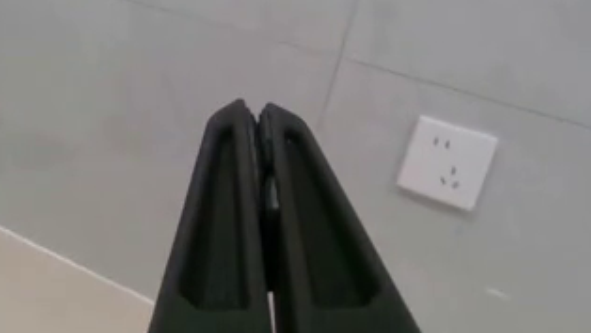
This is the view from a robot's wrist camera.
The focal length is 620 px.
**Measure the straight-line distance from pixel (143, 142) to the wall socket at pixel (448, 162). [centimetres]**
39.3 cm

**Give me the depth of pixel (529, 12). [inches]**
25.5 in

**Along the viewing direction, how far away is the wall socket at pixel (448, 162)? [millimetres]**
708 mm

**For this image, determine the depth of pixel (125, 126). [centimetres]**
82.7 cm

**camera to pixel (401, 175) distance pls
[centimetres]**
72.7 cm

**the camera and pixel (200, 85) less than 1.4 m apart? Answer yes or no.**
yes

